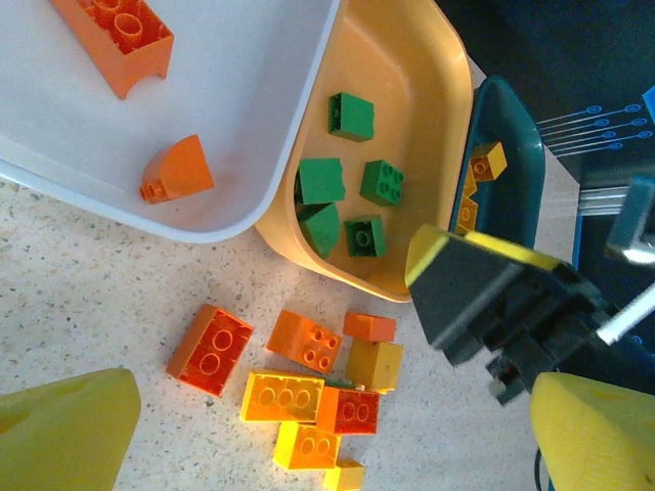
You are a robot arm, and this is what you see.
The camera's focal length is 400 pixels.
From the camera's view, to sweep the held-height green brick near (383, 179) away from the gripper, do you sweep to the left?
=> no
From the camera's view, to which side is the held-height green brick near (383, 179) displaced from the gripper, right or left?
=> right
